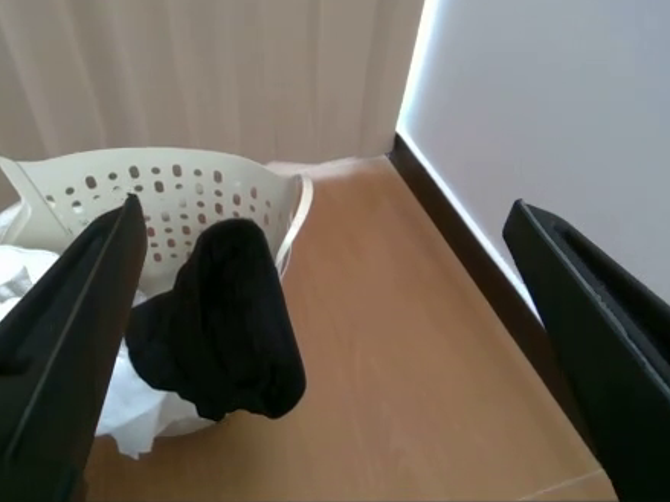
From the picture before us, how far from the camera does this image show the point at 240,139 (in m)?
1.107

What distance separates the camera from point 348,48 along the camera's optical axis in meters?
1.032

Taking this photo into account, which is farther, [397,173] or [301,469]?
[397,173]

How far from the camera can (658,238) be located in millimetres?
687

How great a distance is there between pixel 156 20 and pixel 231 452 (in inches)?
29.44

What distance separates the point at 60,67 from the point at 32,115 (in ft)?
0.349

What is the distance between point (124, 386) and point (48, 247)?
0.342 m

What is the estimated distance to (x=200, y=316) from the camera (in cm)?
50.6

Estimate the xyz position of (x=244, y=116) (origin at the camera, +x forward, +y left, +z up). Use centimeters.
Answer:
(106.5, 19.6, 29.5)

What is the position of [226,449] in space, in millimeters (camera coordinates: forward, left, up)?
(774, 171, -313)

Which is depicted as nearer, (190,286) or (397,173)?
(190,286)

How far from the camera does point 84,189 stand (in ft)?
2.459

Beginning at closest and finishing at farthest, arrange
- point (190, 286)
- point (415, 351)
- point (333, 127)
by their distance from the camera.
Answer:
1. point (190, 286)
2. point (415, 351)
3. point (333, 127)

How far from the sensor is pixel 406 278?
3.416 feet

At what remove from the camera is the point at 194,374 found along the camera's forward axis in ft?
1.619

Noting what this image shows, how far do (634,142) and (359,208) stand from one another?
1.949 ft

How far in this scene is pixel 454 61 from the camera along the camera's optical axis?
1007 mm

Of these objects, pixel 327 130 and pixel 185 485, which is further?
pixel 327 130

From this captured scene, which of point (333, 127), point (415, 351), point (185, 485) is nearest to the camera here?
point (185, 485)

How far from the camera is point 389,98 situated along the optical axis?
1.164 metres

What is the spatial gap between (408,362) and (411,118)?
59.4 centimetres

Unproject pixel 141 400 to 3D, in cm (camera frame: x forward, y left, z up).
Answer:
(50.7, 20.3, -15.7)

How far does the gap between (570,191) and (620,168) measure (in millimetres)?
95
